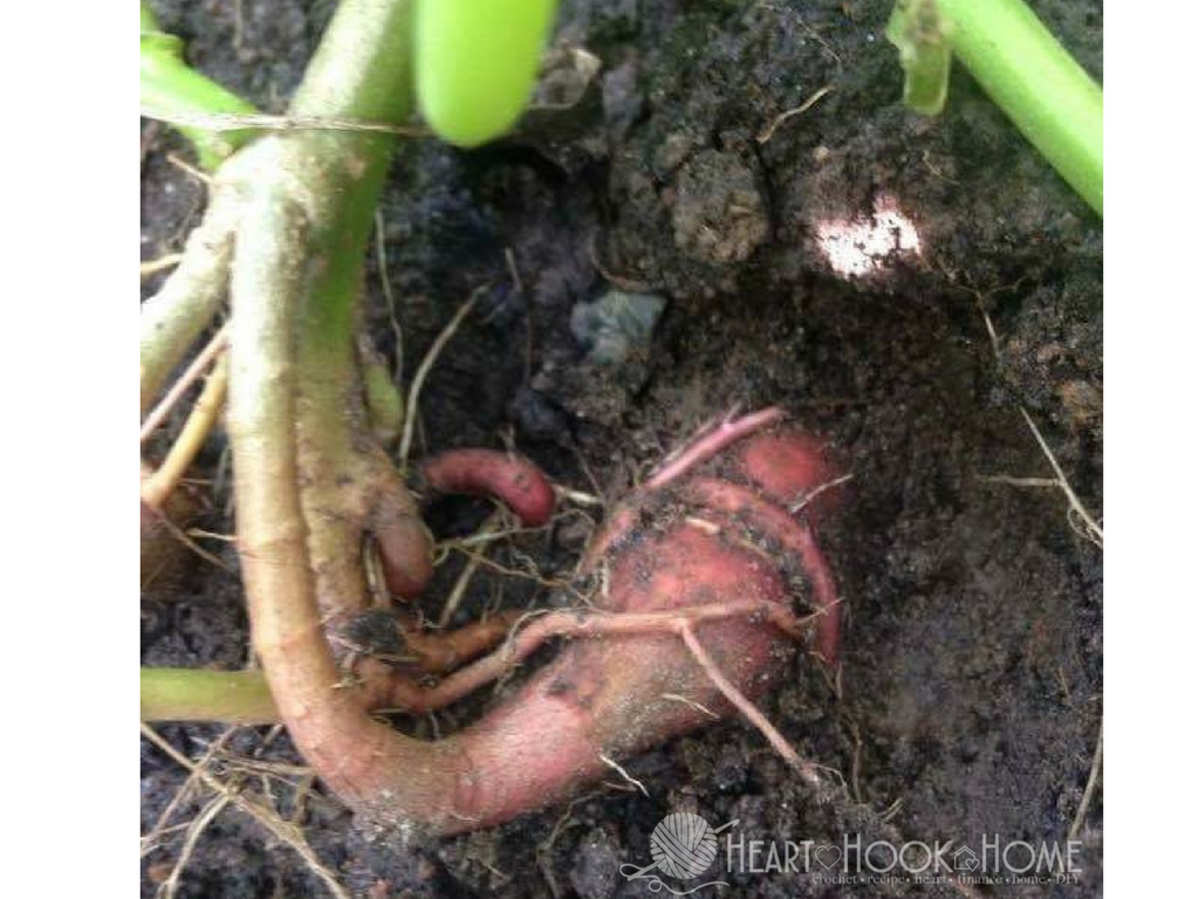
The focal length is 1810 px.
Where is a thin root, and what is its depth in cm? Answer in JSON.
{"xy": [426, 370], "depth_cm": 33.8}
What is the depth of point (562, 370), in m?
0.338
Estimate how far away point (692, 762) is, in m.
0.310
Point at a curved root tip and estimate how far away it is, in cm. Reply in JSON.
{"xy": [494, 481], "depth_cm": 32.9}
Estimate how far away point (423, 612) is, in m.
0.324
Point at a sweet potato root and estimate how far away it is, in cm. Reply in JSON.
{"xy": [621, 651], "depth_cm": 31.0}
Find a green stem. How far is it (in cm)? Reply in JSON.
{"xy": [205, 697], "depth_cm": 29.4}
